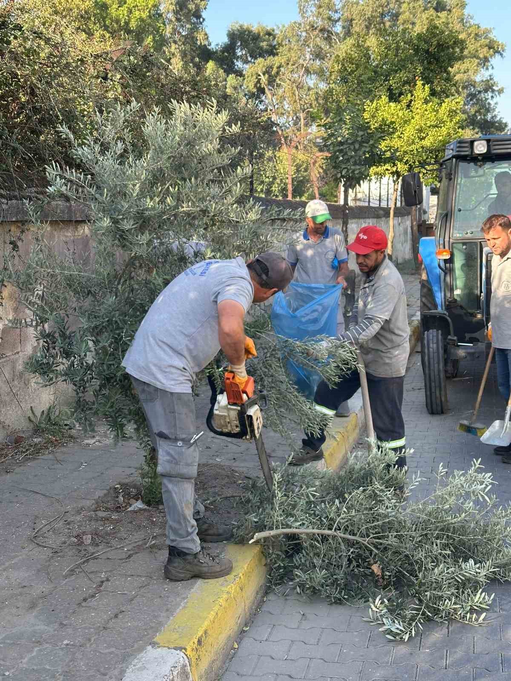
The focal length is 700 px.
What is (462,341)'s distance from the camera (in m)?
7.01

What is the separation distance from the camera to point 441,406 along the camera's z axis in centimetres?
673

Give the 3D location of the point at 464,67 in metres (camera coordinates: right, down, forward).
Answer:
(10.74, -14.02, 35.97)

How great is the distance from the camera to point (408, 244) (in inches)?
912

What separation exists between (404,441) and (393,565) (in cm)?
130

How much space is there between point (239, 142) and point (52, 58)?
3219mm

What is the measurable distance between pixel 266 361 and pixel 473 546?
56.5 inches

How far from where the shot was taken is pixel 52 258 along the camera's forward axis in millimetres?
3773

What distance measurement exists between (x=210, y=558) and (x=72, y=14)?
12821mm

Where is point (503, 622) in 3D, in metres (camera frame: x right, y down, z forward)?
(1.14, 1.30, 3.22)

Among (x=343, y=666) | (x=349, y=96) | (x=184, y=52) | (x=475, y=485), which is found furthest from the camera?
(x=184, y=52)

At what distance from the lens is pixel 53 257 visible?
3791 millimetres

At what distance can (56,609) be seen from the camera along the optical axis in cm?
304

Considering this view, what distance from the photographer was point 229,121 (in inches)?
344

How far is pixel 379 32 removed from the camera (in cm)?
1925

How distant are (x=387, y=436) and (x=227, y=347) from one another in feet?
6.41

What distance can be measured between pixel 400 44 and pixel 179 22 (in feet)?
72.7

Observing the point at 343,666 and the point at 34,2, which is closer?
the point at 343,666

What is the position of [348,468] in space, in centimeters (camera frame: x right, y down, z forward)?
(53, 72, 395)

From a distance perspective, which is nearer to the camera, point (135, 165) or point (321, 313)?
point (135, 165)

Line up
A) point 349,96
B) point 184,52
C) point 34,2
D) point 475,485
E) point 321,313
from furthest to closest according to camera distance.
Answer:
point 184,52, point 349,96, point 34,2, point 321,313, point 475,485

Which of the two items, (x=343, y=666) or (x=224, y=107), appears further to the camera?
(x=224, y=107)

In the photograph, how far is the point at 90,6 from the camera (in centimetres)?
1903
